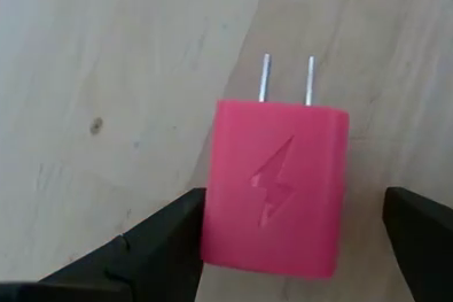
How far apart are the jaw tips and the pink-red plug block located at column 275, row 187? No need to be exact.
approximately 0.03 m
